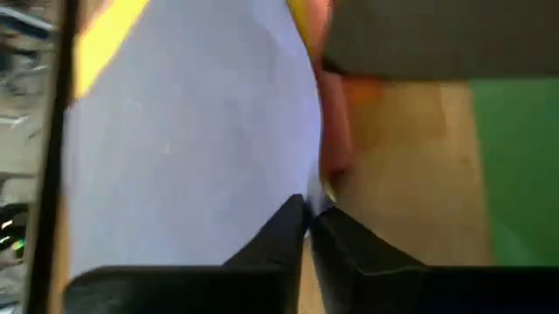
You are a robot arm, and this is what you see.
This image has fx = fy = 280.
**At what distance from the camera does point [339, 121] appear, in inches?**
4.3 inches.

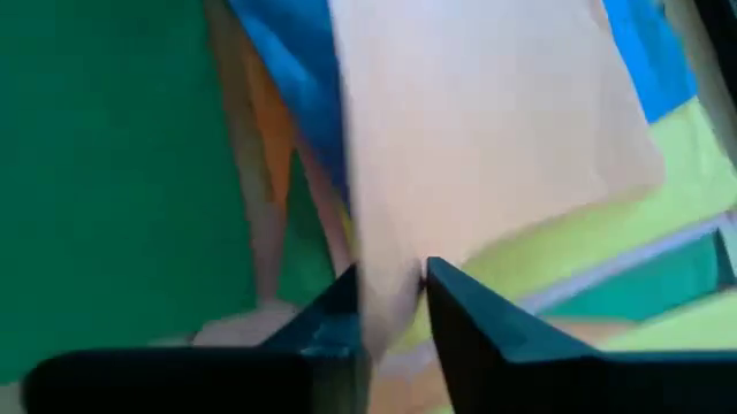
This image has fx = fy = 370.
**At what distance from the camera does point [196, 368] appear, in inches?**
1.3 inches.

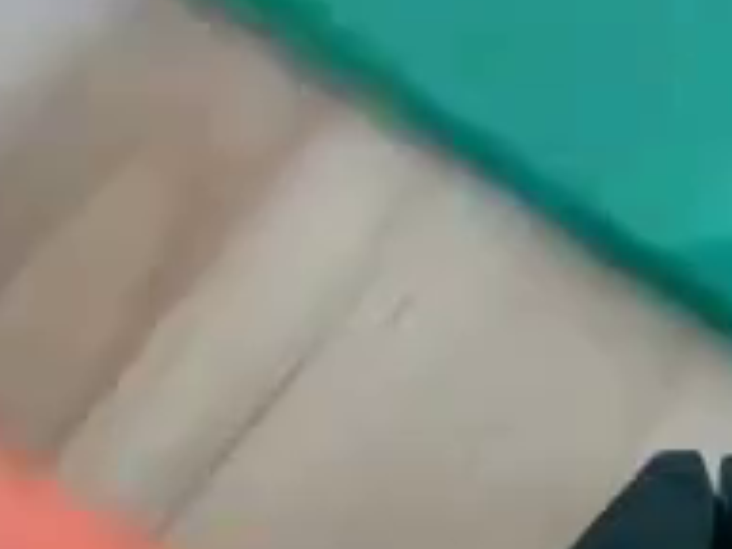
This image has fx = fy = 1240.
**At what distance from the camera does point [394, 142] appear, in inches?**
4.4 inches.

